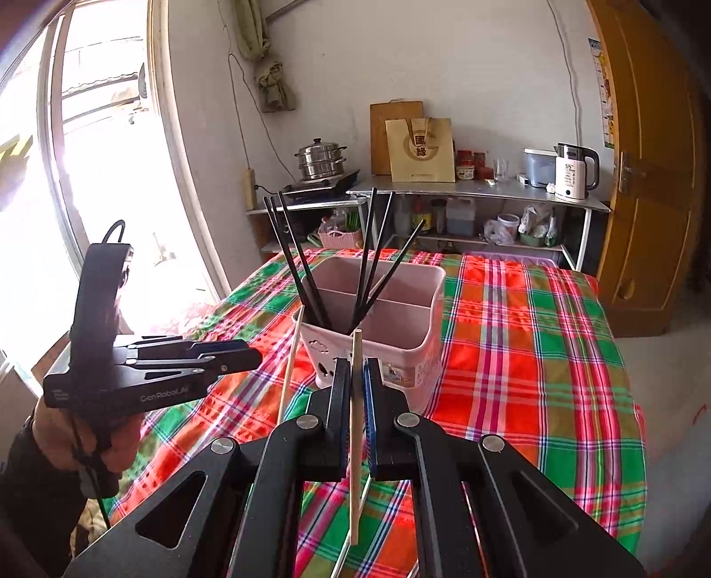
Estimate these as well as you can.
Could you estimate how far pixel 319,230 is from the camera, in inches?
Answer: 54.9 inches
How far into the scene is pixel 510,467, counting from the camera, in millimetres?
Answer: 53 millimetres
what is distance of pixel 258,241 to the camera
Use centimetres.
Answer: 158.2 centimetres
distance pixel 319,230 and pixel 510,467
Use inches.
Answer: 55.7 inches
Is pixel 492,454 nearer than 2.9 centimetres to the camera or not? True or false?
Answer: false
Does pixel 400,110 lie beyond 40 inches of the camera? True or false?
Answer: true
